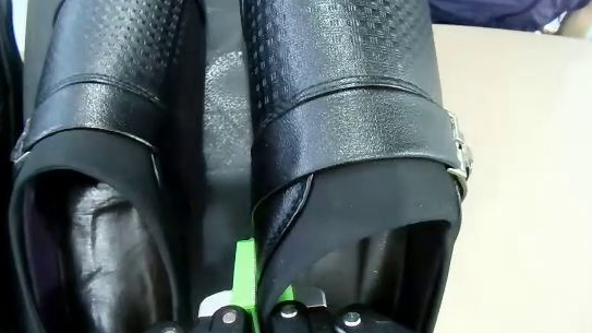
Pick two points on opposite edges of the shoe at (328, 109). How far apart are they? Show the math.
True size ~ 5.6 cm
Opposite edges: (252, 114), (441, 103)
Size in the image = sqrt((441 - 252)**2 + (114 - 103)**2) = 189 px
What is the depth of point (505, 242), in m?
0.305
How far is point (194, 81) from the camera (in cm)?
19.4
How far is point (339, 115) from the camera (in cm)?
9.9
